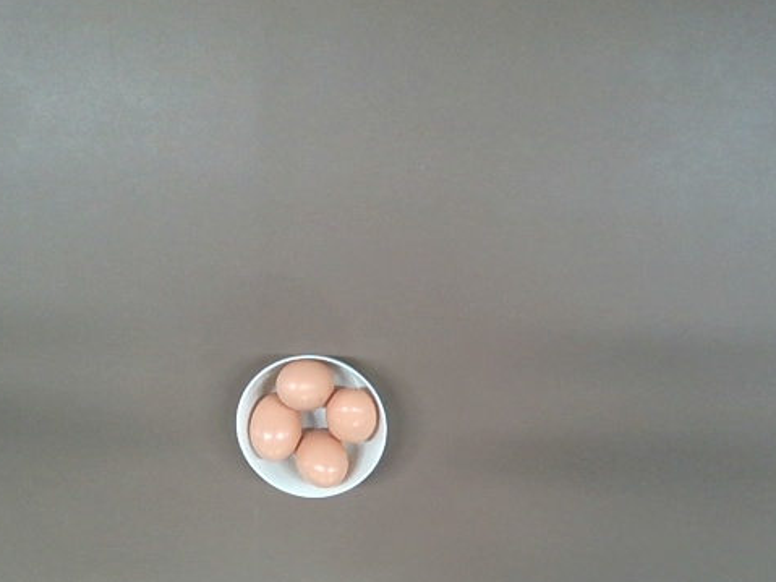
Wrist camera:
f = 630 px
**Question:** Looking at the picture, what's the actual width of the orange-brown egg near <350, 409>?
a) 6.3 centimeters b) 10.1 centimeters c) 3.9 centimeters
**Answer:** c

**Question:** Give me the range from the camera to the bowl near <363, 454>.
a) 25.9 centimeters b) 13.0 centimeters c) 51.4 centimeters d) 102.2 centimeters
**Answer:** c

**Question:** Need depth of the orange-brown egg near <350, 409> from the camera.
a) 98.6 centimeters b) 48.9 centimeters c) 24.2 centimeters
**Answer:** b

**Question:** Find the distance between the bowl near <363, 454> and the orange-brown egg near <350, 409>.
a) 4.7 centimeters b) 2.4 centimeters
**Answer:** a

